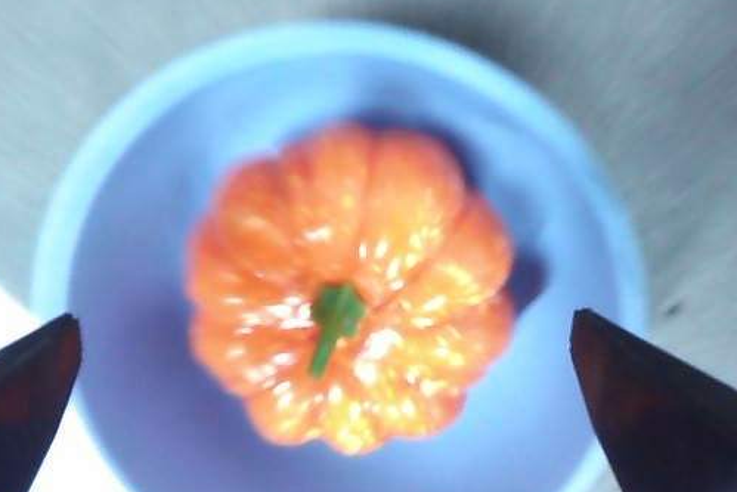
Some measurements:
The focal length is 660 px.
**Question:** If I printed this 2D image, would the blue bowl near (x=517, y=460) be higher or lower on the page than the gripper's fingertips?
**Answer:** Lower.

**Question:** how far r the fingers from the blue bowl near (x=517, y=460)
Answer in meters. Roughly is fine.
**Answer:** 0.08 meters.

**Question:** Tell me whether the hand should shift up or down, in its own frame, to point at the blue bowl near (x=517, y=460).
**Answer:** Down.

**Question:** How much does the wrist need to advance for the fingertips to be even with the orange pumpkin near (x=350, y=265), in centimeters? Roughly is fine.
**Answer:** 3 centimeters.

